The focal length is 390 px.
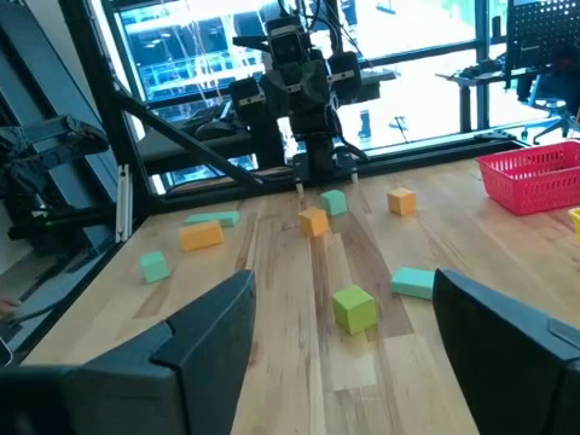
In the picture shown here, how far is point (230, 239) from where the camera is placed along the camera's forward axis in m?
0.619

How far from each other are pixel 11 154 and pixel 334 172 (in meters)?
0.614

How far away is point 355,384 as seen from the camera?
1.005 feet

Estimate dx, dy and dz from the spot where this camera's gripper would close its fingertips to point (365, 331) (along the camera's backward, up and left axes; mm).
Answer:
(-252, -87, -54)

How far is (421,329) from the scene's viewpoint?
34.9cm

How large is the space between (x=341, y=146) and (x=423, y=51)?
10.347ft

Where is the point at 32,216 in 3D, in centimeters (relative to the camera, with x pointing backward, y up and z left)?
(-81.5, 0.1, 51.9)

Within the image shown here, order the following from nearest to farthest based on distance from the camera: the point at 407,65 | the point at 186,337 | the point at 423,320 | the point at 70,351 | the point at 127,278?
1. the point at 186,337
2. the point at 423,320
3. the point at 70,351
4. the point at 127,278
5. the point at 407,65

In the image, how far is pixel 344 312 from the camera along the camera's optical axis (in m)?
0.357

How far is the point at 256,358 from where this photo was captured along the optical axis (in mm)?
358

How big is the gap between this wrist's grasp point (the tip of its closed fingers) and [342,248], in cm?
41.6

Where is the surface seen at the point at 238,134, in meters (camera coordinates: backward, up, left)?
(-1.062, 0.221, 0.136)

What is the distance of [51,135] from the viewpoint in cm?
84.5

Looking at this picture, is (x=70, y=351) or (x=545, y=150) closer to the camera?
(x=70, y=351)

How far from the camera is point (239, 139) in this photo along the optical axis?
105.3cm

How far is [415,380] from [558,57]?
259.1 cm

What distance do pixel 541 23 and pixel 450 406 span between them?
101.64 inches

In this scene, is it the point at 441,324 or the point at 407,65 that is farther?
the point at 407,65

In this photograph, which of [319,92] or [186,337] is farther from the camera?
[319,92]

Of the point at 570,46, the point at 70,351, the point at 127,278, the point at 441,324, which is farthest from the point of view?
the point at 570,46

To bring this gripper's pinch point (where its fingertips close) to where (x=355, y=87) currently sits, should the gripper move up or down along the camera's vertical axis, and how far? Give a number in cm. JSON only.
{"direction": "up", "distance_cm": 21.4}

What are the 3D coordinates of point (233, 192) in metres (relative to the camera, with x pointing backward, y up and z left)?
(-0.795, 0.049, 0.111)

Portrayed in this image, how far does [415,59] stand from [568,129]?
4.441ft

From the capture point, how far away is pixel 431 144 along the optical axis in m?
0.811

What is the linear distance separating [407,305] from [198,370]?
348mm

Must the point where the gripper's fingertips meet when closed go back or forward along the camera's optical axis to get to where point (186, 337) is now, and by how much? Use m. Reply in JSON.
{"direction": "back", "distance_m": 0.039}

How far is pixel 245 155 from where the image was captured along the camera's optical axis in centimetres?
107.8
